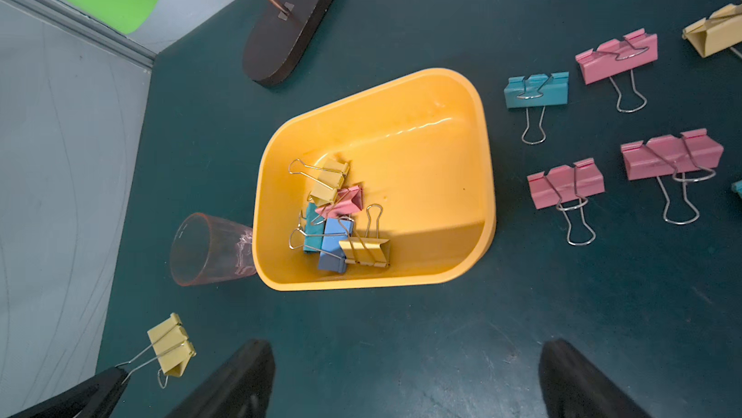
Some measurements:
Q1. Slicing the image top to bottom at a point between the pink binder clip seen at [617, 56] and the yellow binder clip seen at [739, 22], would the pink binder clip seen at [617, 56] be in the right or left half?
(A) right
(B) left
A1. (B) left

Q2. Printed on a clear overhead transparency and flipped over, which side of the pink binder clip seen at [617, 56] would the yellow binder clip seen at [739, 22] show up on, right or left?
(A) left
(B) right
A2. (A) left

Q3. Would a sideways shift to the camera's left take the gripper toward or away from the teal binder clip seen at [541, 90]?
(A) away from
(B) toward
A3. (A) away from

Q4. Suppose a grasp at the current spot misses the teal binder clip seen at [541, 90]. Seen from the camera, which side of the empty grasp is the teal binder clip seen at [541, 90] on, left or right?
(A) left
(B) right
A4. (B) right

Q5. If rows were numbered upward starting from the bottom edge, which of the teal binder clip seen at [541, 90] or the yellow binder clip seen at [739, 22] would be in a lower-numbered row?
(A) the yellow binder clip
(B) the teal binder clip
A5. (B) the teal binder clip

